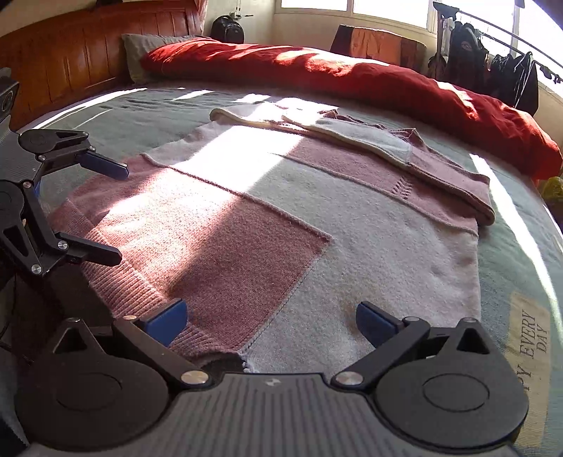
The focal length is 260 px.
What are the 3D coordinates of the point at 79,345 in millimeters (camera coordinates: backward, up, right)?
(-67, -36, -66)

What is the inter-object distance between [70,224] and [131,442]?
0.262 m

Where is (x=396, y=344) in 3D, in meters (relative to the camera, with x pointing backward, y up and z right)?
(-0.070, -0.032, 0.038)

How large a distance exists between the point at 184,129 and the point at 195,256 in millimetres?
316

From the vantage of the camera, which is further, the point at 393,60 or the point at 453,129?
the point at 393,60

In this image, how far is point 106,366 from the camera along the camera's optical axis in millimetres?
53

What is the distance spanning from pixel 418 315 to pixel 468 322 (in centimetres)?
10.0

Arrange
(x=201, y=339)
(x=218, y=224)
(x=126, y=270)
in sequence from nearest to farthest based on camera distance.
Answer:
(x=201, y=339)
(x=126, y=270)
(x=218, y=224)

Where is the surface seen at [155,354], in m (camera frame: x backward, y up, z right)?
(-0.065, -0.032, -0.033)

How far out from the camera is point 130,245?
20.2 centimetres

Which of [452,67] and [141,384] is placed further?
[452,67]

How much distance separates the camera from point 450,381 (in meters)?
0.047

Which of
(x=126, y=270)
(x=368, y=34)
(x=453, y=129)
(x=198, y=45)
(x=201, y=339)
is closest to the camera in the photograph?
(x=201, y=339)

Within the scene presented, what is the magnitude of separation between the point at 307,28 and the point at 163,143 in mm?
2575

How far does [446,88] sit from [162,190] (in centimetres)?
88.8

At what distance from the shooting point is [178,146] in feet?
1.144

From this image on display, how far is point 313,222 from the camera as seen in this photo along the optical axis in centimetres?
23.0

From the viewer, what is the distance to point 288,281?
0.611 feet

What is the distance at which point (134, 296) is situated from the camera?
0.555ft

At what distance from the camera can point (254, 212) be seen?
23.5cm

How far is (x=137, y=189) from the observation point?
261 mm

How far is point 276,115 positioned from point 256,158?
0.643 ft

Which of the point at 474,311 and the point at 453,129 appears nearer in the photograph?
the point at 474,311
